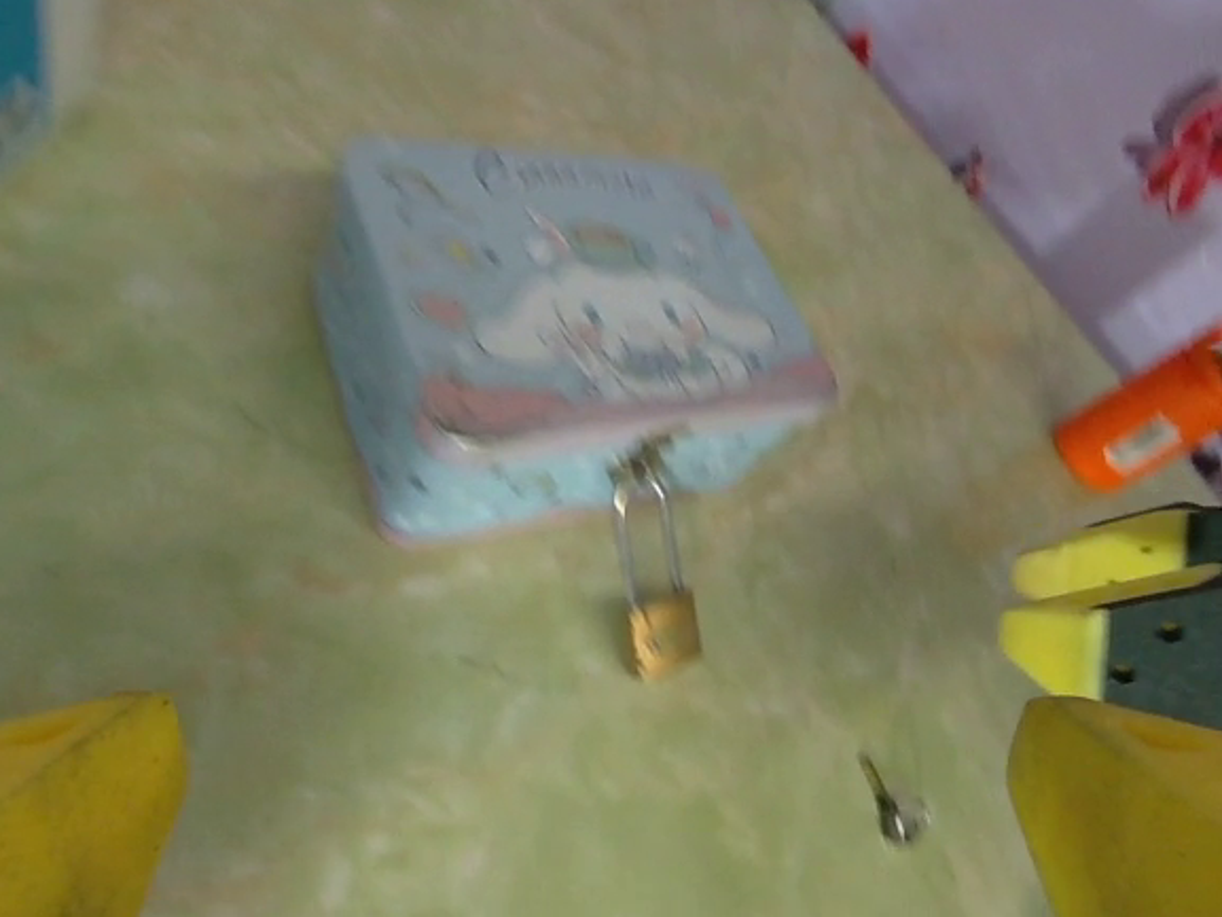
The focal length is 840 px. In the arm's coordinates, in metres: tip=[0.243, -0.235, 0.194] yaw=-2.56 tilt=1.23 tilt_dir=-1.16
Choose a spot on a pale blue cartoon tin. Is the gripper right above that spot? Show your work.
Pale blue cartoon tin: pixel (534, 314)
Spot straight below the gripper: (308, 915)
Gap right in the picture ≈ 0.023 m
Gap up in the picture ≈ 0.167 m
Picture right, in the arm's axes = (cos(yaw), sin(yaw)) = (cos(-2.56), sin(-2.56)) = (-0.836, -0.549)
Picture up, in the arm's axes = (-sin(yaw), cos(yaw)) = (0.549, -0.836)
Move = gap right · picture right + gap up · picture up = 0.023 · (-0.836, -0.549) + 0.167 · (0.549, -0.836) = (0.072, -0.152) m
Goal = tip + move = (0.243, -0.235) + (0.072, -0.152) = (0.315, -0.387) m
Length of the move = √(0.072² + (-0.152)²) = 0.168 m
Lined up (within 0.02 m)? 0.168 ≥ 0.02, so no
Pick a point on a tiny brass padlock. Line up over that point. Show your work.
Tiny brass padlock: pixel (661, 621)
Spot straight below the gripper: (308, 915)
Gap right in the picture ≈ 0.100 m
Gap up in the picture ≈ 0.098 m
Picture right, in the arm's axes = (cos(yaw), sin(yaw)) = (cos(-2.56), sin(-2.56)) = (-0.836, -0.549)
Picture up, in the arm's axes = (-sin(yaw), cos(yaw)) = (0.549, -0.836)
Move = gap right · picture right + gap up · picture up = 0.100 · (-0.836, -0.549) + 0.098 · (0.549, -0.836) = (-0.030, -0.137) m
Goal = tip + move = (0.243, -0.235) + (-0.030, -0.137) = (0.213, -0.372) m
Length of the move = √((-0.030)² + (-0.137)²) = 0.140 m
Lined up before the move (within 0.02 m)? 0.140 ≥ 0.02, so no
